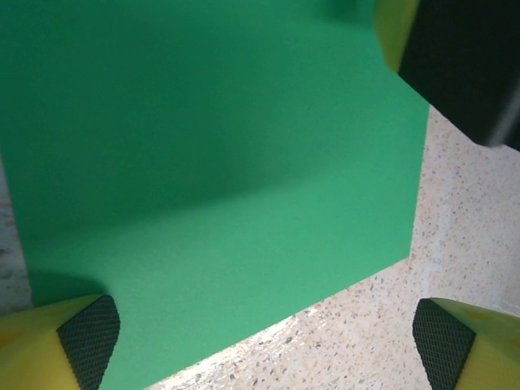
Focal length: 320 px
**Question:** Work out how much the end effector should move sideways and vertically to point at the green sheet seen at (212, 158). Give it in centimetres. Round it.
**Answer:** Left 2 cm, up 4 cm.

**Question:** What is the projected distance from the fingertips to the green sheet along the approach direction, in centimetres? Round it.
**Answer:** 3 cm.

